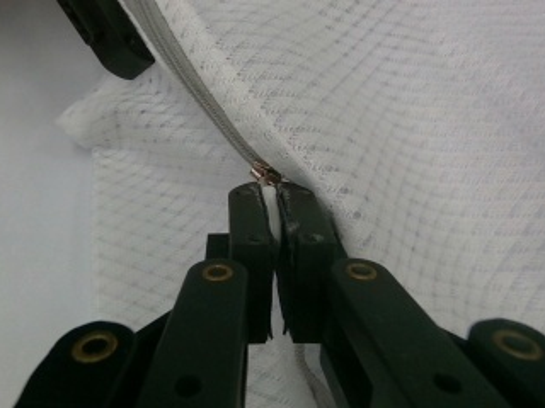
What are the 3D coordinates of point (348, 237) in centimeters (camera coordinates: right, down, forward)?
(2.0, 0.9, 10.1)

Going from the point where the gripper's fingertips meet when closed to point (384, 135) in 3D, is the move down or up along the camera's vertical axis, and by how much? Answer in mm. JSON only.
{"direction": "up", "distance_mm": 32}

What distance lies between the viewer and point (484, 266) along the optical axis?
12.6cm

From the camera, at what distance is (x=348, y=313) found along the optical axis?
0.065 metres

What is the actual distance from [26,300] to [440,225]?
0.170m

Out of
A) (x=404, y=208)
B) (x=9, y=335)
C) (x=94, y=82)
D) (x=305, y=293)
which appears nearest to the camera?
(x=305, y=293)

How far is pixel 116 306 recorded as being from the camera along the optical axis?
5.65 inches

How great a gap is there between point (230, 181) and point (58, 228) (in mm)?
85

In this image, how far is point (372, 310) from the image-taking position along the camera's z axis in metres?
0.062

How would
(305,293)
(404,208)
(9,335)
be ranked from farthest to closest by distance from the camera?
1. (9,335)
2. (404,208)
3. (305,293)

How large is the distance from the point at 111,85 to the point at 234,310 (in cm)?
15.3

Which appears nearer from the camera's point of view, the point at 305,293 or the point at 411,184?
the point at 305,293

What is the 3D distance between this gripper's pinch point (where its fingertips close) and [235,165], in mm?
45

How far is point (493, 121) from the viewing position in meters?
0.143

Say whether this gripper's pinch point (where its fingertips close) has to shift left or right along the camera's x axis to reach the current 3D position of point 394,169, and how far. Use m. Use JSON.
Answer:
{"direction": "right", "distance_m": 0.042}

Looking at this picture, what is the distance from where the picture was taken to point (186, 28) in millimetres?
96

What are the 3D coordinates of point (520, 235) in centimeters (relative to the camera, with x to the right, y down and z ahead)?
(8.1, 1.0, 12.7)

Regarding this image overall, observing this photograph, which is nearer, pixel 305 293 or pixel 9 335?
pixel 305 293

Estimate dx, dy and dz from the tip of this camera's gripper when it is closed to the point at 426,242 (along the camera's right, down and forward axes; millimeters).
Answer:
(48, 6, 9)

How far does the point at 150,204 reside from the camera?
0.516 feet

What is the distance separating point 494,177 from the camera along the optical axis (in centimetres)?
13.5

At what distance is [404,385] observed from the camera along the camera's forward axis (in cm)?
4.8

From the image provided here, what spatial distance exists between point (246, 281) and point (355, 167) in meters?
0.063

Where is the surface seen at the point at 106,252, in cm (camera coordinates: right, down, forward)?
(-7.1, 2.1, 15.4)

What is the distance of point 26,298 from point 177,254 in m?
0.073

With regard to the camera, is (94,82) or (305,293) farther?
(94,82)
